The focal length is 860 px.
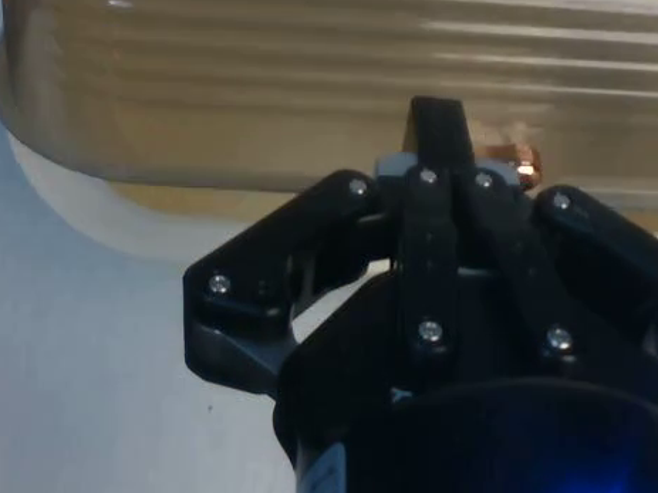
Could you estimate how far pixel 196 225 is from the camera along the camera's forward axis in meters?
0.380

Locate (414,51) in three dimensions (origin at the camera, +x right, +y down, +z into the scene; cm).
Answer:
(2.5, -5.8, 26.0)

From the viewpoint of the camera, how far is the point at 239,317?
15.5 cm

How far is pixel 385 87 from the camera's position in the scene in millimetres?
266

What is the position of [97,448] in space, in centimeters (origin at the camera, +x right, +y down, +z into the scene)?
(-14.7, 12.8, 54.4)

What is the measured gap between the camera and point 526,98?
268 millimetres

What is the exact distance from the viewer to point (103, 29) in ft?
0.836

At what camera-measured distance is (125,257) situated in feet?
1.728

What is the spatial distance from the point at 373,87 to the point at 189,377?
1.049 ft

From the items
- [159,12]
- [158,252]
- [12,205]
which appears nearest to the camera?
[159,12]

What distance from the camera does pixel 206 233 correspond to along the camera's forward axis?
0.381 m

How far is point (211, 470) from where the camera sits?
21.61 inches

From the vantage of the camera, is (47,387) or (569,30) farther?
(47,387)

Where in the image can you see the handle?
(527, 159)

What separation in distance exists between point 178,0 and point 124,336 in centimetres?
32.2

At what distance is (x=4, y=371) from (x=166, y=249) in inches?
8.45

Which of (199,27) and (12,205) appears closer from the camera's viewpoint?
(199,27)

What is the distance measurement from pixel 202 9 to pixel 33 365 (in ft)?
1.147
